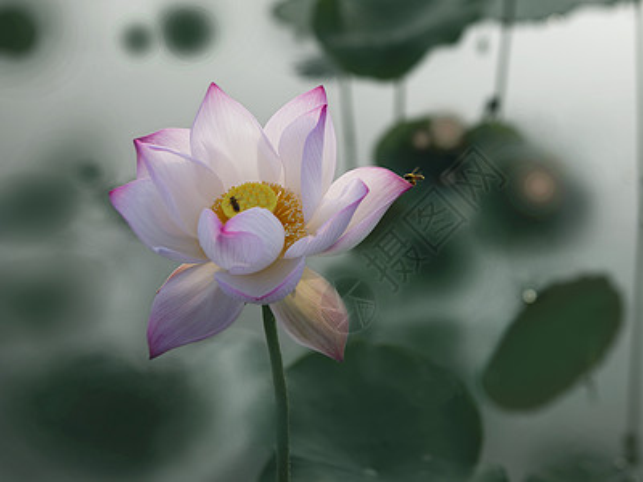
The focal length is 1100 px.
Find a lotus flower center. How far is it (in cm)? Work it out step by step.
Location: (264, 201)
Edges: (222, 195), (303, 217)
Size in pixels = √((303 − 222)² + (217 − 195)²) = 84 px
Physical size ≈ 6.3 cm
Distance = focal length × physical size / size in pixels = 1100 × 6.3 / 84 = 82.5 cm
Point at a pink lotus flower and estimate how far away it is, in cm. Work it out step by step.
Location: (251, 219)
Edges: (151, 309), (380, 167)
Size in pixels = √((380 − 151)² + (309 − 167)²) = 269 px
Physical size ≈ 19.5 cm
Distance = focal length × physical size / size in pixels = 1100 × 19.5 / 269 = 79.7 cm
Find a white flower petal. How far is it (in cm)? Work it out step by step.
Location: (309, 156)
Edges: (306, 217), (311, 111)
Size in pixels = √((311 − 306)² + (217 − 111)²) = 106 px
Physical size ≈ 7.7 cm
Distance = focal length × physical size / size in pixels = 1100 × 7.7 / 106 = 79.9 cm
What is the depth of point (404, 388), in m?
1.119
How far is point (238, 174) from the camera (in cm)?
85.0
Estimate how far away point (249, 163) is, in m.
0.851
